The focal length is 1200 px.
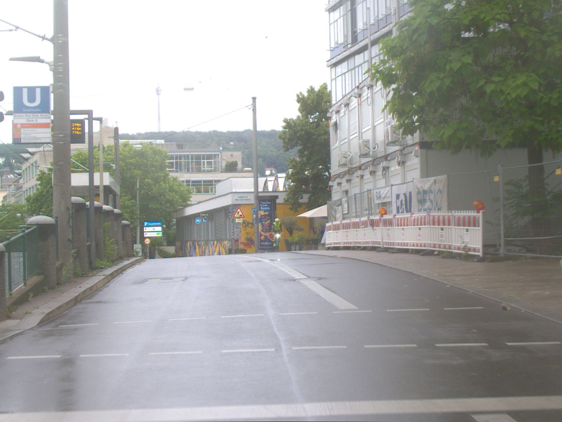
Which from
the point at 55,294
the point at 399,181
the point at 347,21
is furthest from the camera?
the point at 347,21

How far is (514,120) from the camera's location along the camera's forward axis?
2687 centimetres

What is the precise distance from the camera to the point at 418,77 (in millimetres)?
27509

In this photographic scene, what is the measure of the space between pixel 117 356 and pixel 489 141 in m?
19.3

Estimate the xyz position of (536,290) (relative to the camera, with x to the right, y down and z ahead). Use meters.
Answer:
(3.72, 1.15, 17.54)

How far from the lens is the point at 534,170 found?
32.9m

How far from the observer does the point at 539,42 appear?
98.6ft

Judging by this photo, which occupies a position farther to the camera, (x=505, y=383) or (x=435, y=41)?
(x=435, y=41)

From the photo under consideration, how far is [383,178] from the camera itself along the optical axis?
39952mm

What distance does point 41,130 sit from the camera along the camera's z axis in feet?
76.7

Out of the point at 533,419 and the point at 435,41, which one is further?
the point at 435,41

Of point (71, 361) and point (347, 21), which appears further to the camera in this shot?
point (347, 21)

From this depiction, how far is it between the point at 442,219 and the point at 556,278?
1056 cm

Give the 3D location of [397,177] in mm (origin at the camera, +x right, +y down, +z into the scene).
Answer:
(3603, -1023, 37355)

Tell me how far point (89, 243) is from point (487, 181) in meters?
12.1

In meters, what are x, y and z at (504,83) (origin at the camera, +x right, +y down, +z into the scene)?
(4.79, -2.70, 25.74)

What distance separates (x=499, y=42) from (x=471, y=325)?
17501 mm

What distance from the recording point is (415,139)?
114 feet

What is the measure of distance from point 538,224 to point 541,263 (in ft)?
11.3

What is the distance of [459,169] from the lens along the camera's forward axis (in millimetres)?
32656

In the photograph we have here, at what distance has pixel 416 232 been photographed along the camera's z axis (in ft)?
110

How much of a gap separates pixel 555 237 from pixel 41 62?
1216 centimetres

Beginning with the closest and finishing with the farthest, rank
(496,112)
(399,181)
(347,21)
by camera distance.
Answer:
(496,112) < (399,181) < (347,21)
